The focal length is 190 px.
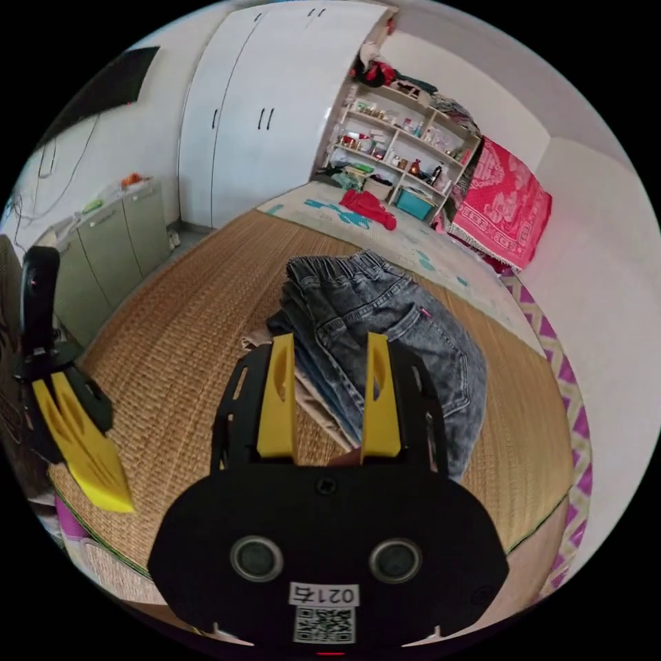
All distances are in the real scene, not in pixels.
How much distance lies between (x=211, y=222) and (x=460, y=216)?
2626mm

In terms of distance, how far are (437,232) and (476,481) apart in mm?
2154

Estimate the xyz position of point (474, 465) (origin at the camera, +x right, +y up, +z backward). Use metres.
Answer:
(0.312, -0.286, -0.310)

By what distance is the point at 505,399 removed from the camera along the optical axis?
1.566 feet

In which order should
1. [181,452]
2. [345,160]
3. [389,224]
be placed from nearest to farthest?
1. [181,452]
2. [389,224]
3. [345,160]

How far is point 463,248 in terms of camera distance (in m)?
1.688

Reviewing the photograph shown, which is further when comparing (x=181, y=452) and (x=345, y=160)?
(x=345, y=160)

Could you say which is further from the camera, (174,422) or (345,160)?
(345,160)

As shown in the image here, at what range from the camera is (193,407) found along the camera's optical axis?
0.766ft

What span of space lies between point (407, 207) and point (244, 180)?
171.4cm

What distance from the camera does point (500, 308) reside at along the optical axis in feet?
3.343

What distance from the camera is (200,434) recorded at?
0.216 meters

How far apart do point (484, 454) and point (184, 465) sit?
1.948 feet

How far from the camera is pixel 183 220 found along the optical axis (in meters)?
1.721

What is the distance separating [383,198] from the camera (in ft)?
5.860

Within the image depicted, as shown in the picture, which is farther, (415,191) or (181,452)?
(415,191)

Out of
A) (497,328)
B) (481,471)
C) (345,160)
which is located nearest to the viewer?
(481,471)

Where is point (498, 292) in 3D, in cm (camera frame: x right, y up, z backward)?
(138.5, 37.1, -126.7)

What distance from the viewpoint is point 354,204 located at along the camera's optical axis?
113.6 cm

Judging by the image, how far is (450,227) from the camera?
5.243 ft

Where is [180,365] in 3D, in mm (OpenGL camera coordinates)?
(-246, -46, -255)

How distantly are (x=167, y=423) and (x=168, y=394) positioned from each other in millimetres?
45

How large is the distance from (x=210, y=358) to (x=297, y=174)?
1.719 meters
